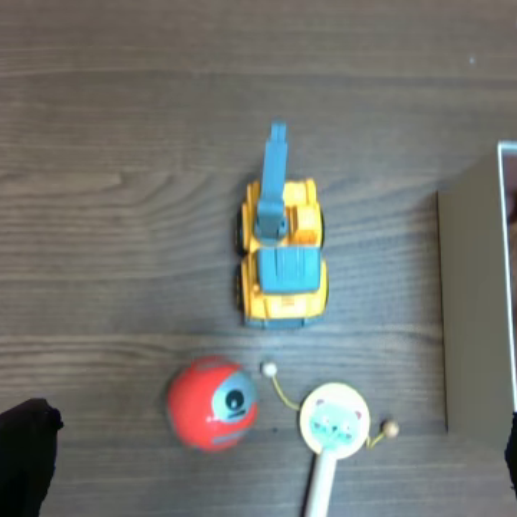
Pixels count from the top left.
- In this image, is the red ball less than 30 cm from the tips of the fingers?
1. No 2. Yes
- 2
